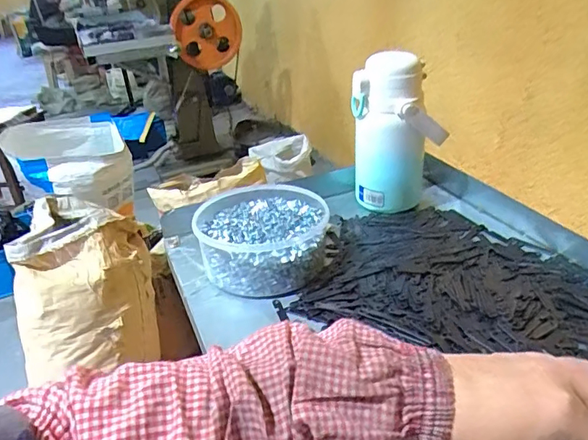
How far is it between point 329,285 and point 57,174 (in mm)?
1255

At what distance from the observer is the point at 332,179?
2.393 feet

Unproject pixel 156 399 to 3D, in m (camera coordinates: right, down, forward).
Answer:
(-0.078, 0.101, 0.280)

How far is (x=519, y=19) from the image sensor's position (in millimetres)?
1446

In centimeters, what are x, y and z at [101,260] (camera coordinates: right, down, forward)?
(-45.4, 9.5, 116.8)

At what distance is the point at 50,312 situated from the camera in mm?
1102

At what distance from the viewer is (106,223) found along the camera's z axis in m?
1.207

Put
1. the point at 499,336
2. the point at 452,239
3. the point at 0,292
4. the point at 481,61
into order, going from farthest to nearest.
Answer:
the point at 0,292, the point at 481,61, the point at 452,239, the point at 499,336

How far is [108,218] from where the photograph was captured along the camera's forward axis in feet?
3.886

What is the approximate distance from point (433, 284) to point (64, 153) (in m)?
1.513

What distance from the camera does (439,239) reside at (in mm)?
599

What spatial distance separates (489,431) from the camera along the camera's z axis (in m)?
0.279

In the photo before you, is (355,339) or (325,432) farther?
(355,339)

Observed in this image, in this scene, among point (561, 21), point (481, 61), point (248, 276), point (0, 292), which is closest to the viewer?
point (248, 276)

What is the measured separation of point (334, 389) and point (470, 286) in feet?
0.857

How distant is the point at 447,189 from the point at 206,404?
53.4 centimetres

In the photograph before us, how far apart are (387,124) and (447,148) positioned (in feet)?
4.426

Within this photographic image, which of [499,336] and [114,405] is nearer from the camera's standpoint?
[114,405]

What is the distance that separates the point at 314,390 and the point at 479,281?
284 millimetres

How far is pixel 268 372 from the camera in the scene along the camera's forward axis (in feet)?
0.981

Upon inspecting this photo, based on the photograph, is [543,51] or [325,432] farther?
[543,51]

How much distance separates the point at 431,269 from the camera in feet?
1.736

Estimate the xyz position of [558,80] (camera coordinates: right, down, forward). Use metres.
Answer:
(0.745, -0.392, 1.392)
